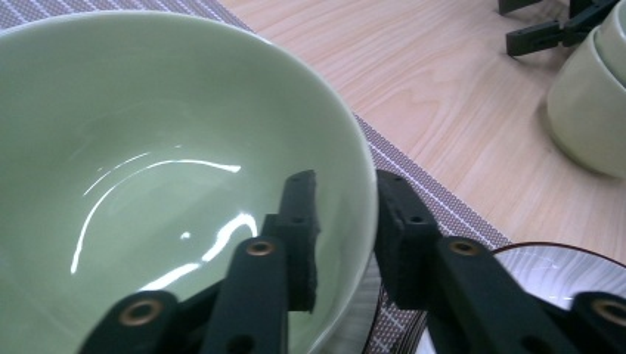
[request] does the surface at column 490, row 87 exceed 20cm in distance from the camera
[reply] Yep.
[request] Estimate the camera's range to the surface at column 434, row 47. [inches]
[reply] Approximately 11.2in.
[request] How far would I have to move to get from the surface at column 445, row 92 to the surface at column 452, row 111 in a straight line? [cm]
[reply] Approximately 2.0cm.
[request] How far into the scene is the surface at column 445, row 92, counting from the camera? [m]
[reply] Approximately 0.253m.
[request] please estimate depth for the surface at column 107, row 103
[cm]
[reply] Approximately 13.2cm.
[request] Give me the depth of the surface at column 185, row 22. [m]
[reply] Approximately 0.116m.
